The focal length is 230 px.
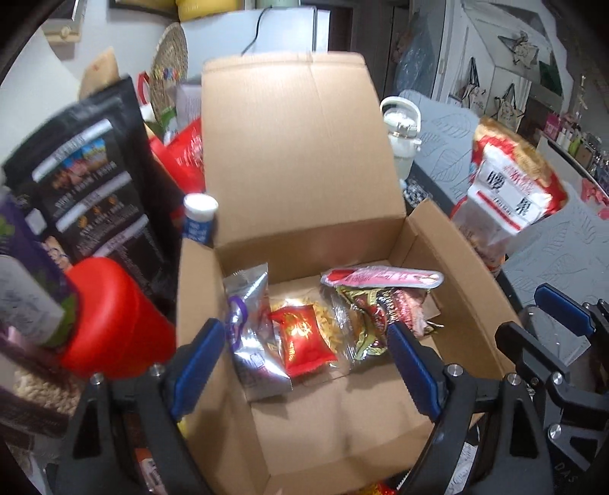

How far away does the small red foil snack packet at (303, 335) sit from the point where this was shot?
7.9 inches

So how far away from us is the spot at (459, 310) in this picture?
8.0 inches

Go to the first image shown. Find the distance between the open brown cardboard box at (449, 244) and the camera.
8.6 inches

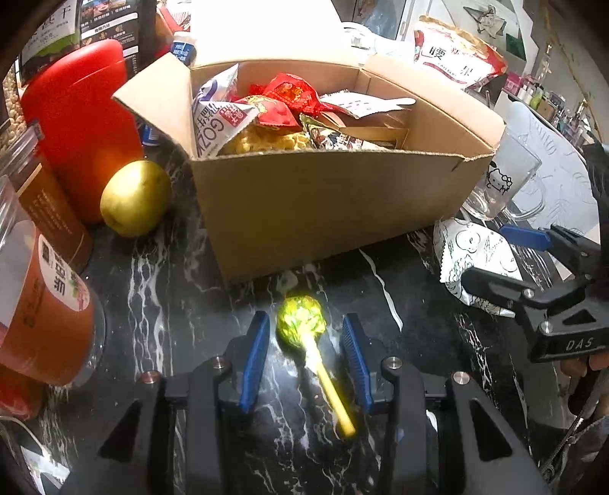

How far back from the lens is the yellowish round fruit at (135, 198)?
4.6 inches

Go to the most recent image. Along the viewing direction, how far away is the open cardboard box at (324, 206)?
4.2 inches

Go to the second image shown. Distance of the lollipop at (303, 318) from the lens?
4.2 inches

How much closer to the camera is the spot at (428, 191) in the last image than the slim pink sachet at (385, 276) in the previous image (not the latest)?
3.7 inches

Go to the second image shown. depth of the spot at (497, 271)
4.9 inches

